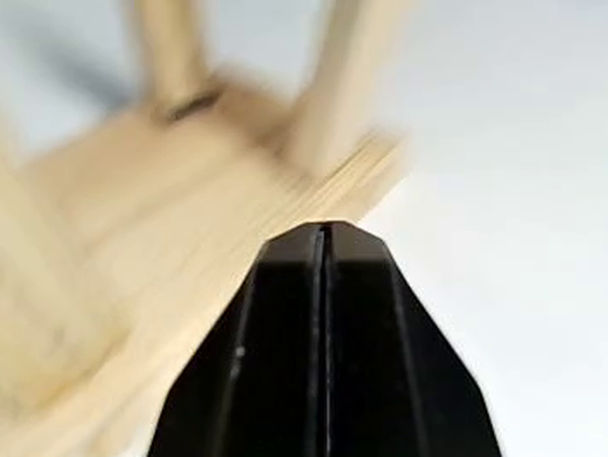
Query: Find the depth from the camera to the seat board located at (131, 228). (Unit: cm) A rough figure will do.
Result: I'd say 22 centimeters.
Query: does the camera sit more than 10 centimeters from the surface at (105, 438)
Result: Yes
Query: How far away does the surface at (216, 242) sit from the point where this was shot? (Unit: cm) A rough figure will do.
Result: Roughly 21 centimeters.
